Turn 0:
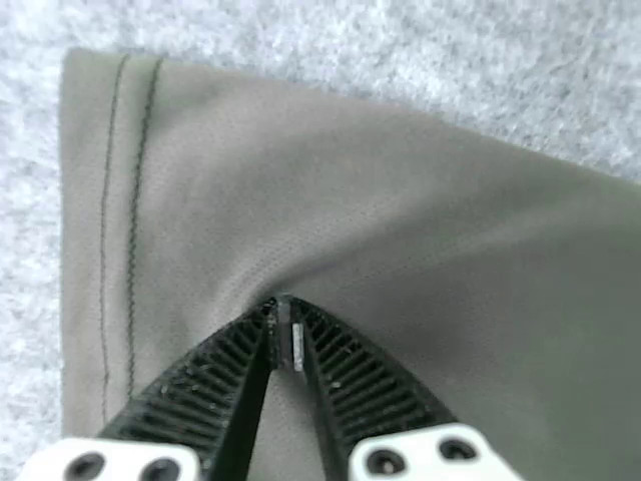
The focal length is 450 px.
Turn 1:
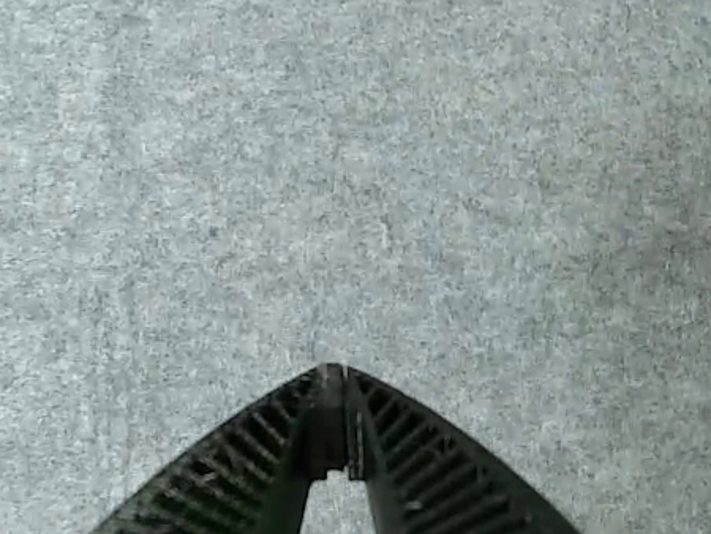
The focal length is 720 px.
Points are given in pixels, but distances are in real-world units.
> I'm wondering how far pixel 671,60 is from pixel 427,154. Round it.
12 centimeters
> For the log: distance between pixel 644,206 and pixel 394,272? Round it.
12 centimeters
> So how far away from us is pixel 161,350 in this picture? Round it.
33 centimeters
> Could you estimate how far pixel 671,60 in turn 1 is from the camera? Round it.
33 centimeters
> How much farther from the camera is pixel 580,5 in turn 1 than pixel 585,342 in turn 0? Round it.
19 centimeters
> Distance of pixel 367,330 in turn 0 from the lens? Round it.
15 centimeters
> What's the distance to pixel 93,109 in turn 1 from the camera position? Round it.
35 centimeters
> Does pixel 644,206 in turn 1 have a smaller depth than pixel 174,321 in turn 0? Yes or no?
No
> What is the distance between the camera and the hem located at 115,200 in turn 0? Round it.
14 centimeters
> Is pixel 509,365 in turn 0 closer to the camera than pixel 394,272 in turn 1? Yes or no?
Yes
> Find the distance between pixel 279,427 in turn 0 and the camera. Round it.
15 centimeters
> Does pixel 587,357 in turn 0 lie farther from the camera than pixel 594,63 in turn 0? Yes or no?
Yes
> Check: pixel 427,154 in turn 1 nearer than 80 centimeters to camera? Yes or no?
Yes
